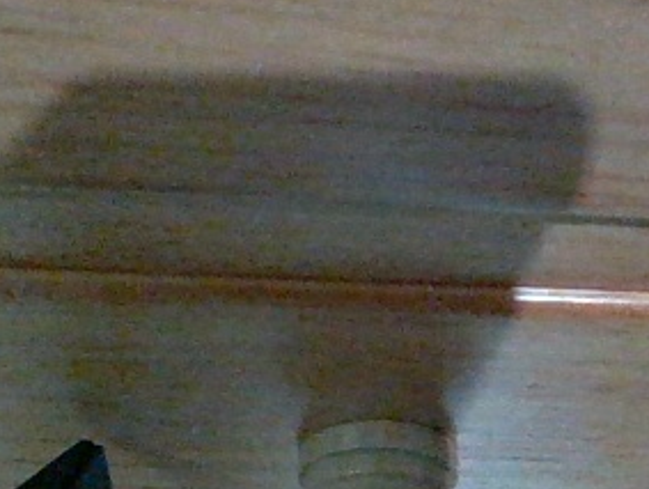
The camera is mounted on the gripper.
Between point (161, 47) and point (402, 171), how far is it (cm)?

The distance is about 1.9 centimetres.

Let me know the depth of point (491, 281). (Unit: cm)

7.6 centimetres, roughly.

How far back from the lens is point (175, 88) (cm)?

It's roughly 6.2 centimetres from the lens.

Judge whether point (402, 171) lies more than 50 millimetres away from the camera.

yep

